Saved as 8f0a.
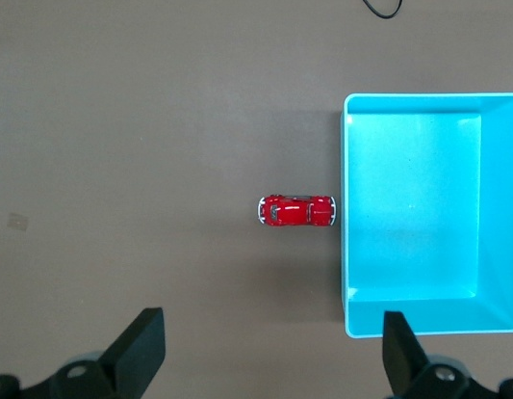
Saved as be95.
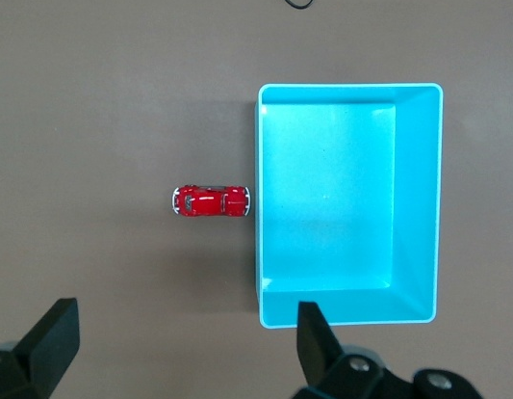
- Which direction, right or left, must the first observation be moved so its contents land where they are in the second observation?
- left
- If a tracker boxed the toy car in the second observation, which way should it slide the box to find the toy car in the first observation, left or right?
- right
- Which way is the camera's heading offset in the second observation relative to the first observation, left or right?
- right
